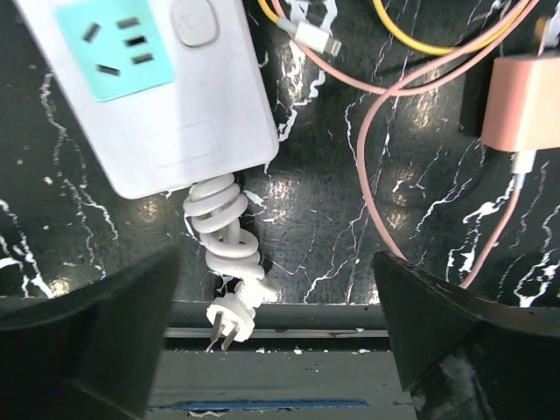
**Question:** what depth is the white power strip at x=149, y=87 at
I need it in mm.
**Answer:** 136 millimetres.

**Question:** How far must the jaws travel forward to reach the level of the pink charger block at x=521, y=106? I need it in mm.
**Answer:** 59 millimetres.

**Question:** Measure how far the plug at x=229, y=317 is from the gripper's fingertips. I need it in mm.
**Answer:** 75 millimetres.

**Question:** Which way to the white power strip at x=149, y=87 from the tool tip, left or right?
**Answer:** Left.

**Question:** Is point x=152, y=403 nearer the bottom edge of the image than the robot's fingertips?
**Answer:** Yes.

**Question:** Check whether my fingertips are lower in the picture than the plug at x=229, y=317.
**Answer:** No.

